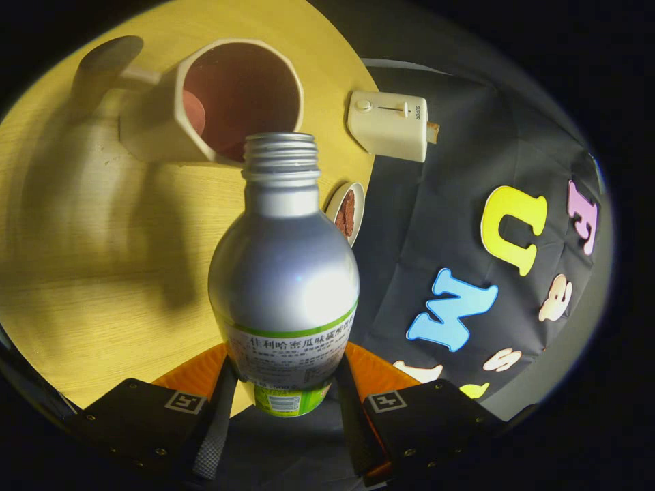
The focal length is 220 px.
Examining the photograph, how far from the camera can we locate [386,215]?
2.455 ft

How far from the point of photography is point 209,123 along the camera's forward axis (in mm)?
189

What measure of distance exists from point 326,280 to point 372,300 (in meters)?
0.758

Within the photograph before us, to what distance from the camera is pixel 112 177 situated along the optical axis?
128mm

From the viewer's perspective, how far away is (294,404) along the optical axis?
10.5 cm

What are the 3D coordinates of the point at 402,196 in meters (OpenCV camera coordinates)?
(0.261, -0.191, 0.724)

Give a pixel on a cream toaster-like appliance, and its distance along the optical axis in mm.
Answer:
(390, 124), 366 mm

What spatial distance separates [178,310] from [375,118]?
20.10 inches

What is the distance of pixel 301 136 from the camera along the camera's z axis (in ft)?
0.240

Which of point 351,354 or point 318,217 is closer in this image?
point 318,217

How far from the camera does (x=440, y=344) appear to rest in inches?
27.83

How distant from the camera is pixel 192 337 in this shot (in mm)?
264

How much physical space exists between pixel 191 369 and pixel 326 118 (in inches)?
18.20

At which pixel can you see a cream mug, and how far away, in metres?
[215, 102], 0.172 metres

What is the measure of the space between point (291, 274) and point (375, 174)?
75.8 centimetres

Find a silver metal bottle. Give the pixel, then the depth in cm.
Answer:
[284,273], 7.1 cm

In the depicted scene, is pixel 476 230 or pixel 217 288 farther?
pixel 476 230

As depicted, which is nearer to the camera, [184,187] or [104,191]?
[104,191]

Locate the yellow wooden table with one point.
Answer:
(79, 258)

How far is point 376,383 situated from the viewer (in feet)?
0.291

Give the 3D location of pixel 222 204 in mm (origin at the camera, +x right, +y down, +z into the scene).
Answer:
(-128, -59, 251)
